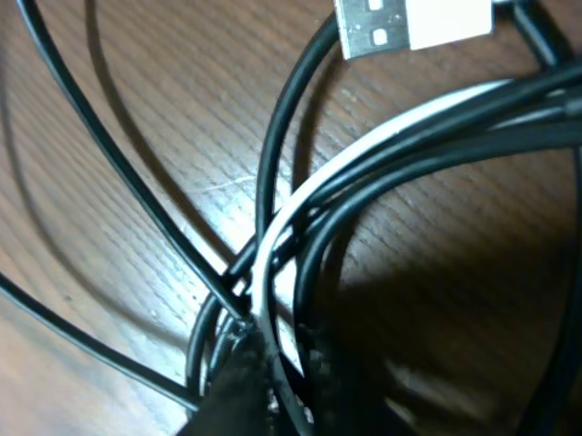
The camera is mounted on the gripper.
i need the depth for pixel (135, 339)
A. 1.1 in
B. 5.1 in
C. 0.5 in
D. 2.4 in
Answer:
B
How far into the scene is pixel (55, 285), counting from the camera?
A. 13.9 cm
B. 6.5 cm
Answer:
A
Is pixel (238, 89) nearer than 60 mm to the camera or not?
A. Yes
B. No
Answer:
B
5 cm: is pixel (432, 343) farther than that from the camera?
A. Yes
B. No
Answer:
A
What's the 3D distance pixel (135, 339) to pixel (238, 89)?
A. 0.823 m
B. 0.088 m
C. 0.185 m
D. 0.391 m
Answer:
B
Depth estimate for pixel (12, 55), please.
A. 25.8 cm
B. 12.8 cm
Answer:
B
